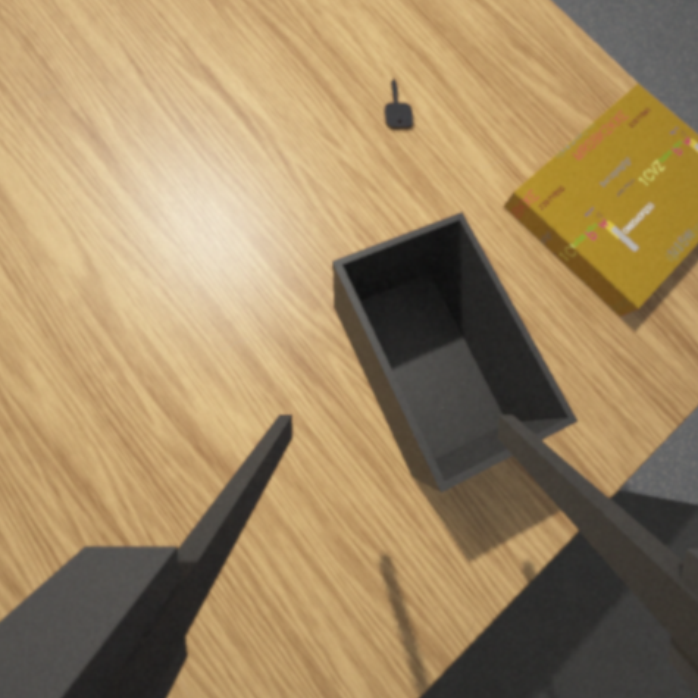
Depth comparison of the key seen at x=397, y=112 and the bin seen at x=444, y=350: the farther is the key.
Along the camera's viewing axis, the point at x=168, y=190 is 29.8 cm out.
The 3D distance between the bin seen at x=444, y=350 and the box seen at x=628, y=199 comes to 19.8 cm.
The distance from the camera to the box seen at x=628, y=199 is 28.4 cm.
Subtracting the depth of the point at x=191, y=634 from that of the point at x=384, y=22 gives 12.2 cm.
